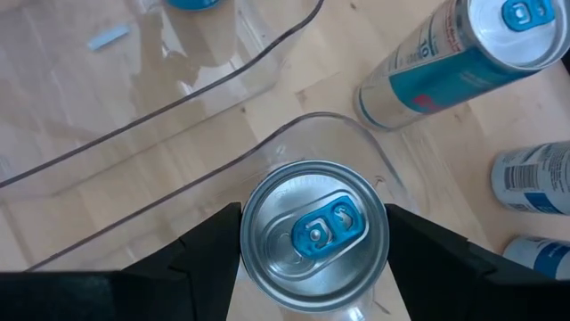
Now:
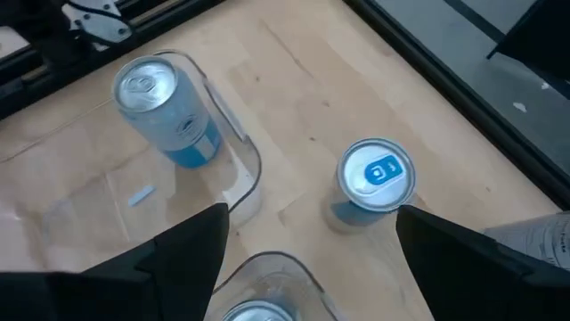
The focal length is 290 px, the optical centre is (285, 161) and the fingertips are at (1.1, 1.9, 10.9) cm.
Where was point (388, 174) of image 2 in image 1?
[534, 19]
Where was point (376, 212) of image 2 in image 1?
[507, 72]
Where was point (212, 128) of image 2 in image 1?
out of view
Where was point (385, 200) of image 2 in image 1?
[524, 56]
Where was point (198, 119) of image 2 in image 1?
out of view
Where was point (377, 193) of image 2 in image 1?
[514, 44]
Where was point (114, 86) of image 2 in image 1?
out of view
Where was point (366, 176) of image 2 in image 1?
[503, 17]
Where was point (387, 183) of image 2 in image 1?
[531, 32]
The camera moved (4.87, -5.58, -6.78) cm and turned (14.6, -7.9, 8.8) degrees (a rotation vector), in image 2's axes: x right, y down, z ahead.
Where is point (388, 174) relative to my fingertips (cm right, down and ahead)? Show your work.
In image 1: (534, 19)
Lens distortion: small
Corrected for the turn = (534, 19) rotated by (-14.6, 7.9, -8.8) degrees = (558, 51)
Parallax in x = 558 − 388 = 170 px
Pixels from centre = 558 − 285 = 273 px
Depth = (focal length × move right − pixels from centre × move ahead) ÷ parallax = (290 × 4.87 − 273 × (-6.78)) ÷ 170 = (1412.3 − (-1850.94)) ÷ 170 = 3263.24 ÷ 170 = 19.2 cm
Right of the camera = (x − centre x) × depth ÷ focal length = (388 − 285) × 19.2 ÷ 290 = 6.8 cm
Down from the camera = (y − centre y) × depth ÷ focal length = (174 − 161) × 19.2 ÷ 290 = 0.9 cm
Offset = (right, down, depth) − fingertips = (6.8, 0.9, 19.2) − (1.1, 1.9, 10.9) = (5.7, -1.0, 8.3) cm
Between the fingers? no
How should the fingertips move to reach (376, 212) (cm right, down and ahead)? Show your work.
In image 1: (507, 72)
Lens distortion: small
Corrected for the turn = (507, 72) rotated by (-14.6, 7.9, -8.8) degrees = (549, 105)
Parallax in x = 549 − 376 = 173 px
Pixels from centre = 549 − 285 = 264 px
Depth = (focal length × move right − pixels from centre × move ahead) ÷ parallax = (290 × 4.87 − 264 × (-6.78)) ÷ 173 = (1412.3 − (-1789.92)) ÷ 173 = 3202.22 ÷ 173 = 18.5 cm
Right of the camera = (x − centre x) × depth ÷ focal length = (376 − 285) × 18.5 ÷ 290 = 5.8 cm
Down from the camera = (y − centre y) × depth ÷ focal length = (212 − 161) × 18.5 ÷ 290 = 3.3 cm
Offset = (right, down, depth) − fingertips = (5.8, 3.3, 18.5) − (1.1, 1.9, 10.9) = (4.7, 1.4, 7.6) cm
Between the fingers? no
